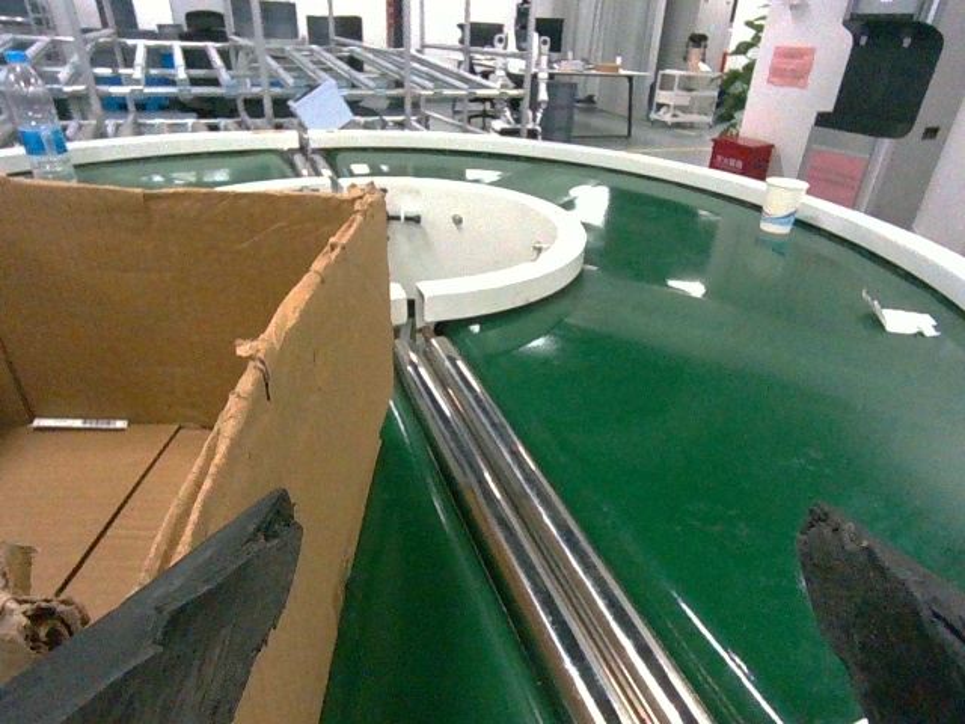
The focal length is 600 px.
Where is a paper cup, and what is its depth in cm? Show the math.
Location: (778, 204)
Endpoints: (778, 234), (788, 178)
Size in pixels = sqrt((788 - 778)^2 + (234 - 178)^2) = 57 px
Real size: about 10.5 cm
Depth = focal length * real size / size in pixels = 600 * 10.5 / 57 = 110.5 cm
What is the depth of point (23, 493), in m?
0.395
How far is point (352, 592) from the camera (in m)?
0.356
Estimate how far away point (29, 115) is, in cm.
101.6
